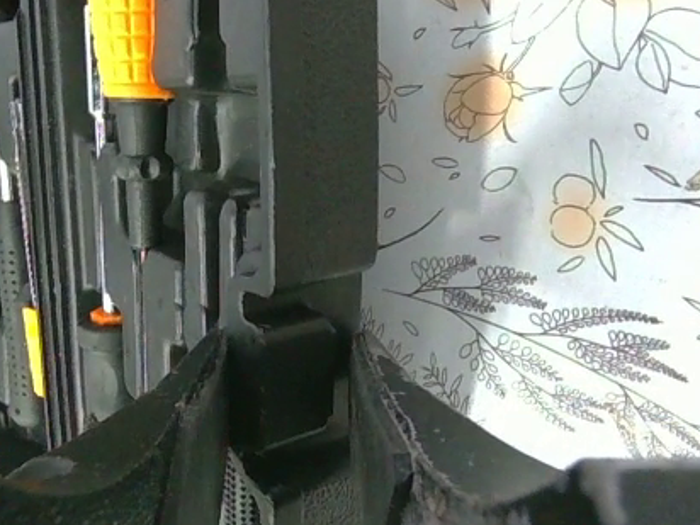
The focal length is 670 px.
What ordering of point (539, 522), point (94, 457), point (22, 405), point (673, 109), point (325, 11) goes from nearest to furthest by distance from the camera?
point (539, 522)
point (94, 457)
point (325, 11)
point (673, 109)
point (22, 405)

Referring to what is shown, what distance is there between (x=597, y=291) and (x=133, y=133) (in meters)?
0.120

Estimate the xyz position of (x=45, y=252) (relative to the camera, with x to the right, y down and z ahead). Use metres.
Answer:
(-0.113, -0.004, 0.238)

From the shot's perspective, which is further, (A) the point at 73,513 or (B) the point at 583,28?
(B) the point at 583,28

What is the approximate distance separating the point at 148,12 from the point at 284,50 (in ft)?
0.175

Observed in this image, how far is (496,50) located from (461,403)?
0.094m

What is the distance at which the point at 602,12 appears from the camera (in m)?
0.151

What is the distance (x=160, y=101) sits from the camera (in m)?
0.165

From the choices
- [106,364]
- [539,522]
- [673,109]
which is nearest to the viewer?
[539,522]

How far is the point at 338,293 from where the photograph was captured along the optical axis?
0.482 feet

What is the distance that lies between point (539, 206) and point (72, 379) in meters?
0.179

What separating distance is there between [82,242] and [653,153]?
0.172 m

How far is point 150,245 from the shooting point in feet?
0.567

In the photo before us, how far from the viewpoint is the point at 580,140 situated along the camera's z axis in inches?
6.24

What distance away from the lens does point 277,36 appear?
0.392ft

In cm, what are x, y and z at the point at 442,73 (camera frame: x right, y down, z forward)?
(2.4, -4.9, 17.4)

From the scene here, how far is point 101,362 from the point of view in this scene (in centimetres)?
22.4

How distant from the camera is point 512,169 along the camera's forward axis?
0.169 m

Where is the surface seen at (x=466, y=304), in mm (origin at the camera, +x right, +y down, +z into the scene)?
(31, 11, 183)

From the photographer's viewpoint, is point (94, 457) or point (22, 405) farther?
point (22, 405)

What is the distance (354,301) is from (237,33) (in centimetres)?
6.2

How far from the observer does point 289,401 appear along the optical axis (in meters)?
0.138

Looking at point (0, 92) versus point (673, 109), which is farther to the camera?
point (0, 92)
